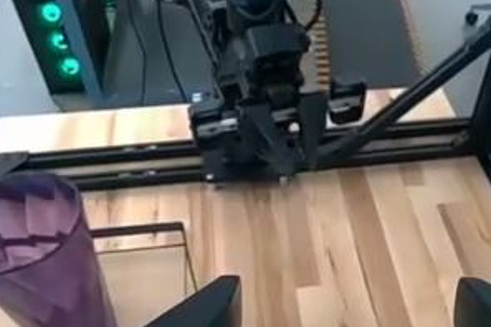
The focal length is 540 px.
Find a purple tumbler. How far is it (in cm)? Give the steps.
Location: (17, 240)
Edge pixels: (2, 307), (84, 219)
Size in the image = √((84 - 2)² + (307 - 219)²) = 120 px
True size ≈ 8.5 cm
Depth = focal length · true size / size in the image = 540 · 8.5 / 120 = 38.2 cm
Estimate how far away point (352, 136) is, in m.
0.785
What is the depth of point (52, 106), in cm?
223.7
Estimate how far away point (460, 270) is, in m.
0.708
